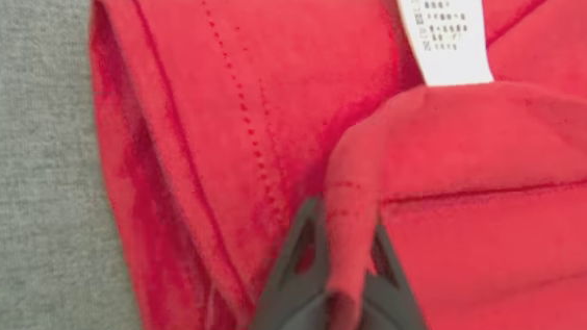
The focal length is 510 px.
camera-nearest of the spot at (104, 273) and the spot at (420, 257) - The spot at (104, 273).
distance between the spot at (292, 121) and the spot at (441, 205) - 4.9 cm.
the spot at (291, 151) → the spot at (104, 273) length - 4.9 cm.
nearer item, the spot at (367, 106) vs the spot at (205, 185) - The spot at (205, 185).
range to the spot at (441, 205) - 14.0 cm.
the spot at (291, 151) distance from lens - 12.3 cm.
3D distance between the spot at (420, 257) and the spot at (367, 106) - 4.2 cm.
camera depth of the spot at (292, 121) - 12.5 cm.
